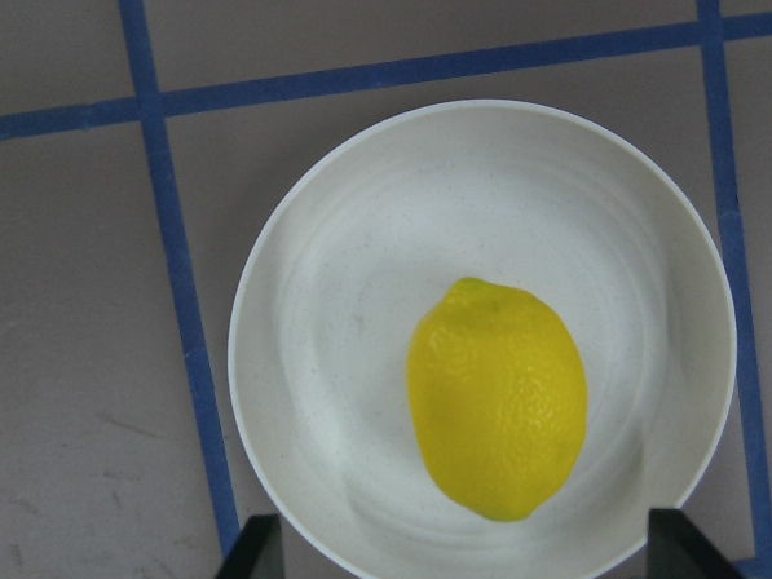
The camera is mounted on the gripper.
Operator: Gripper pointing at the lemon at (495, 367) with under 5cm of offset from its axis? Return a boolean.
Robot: True
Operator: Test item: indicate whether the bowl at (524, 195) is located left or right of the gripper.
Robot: Going by the photo, right.
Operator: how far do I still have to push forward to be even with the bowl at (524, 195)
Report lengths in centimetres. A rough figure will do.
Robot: Around 10cm forward.
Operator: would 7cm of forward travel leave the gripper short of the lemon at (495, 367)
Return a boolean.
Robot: False
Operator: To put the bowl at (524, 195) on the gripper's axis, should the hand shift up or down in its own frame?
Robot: Go up.
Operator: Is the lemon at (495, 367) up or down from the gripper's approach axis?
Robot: The gripper should go up.
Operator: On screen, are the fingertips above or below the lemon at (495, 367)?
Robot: In the image, the fingertips are below the lemon at (495, 367).
